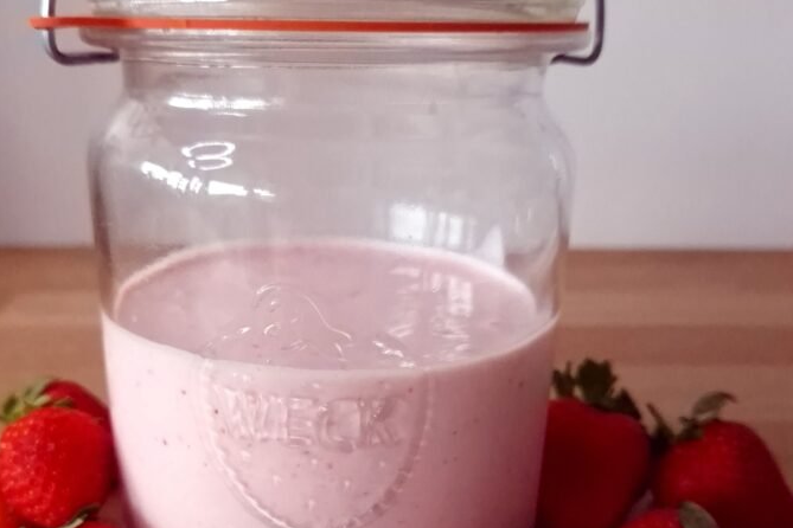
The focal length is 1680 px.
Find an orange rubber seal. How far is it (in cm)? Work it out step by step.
Location: (300, 25)
Endpoints: (29, 20), (587, 31)
Size in the image = √((587 − 29)² + (31 − 20)²) = 558 px
True size ≈ 11.0 cm
Distance from the camera = focal length × true size / size in the image = 1680 × 11.0 / 558 = 33.1 cm
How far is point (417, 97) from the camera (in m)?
0.382
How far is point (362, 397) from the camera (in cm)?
35.2
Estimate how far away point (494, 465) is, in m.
0.374
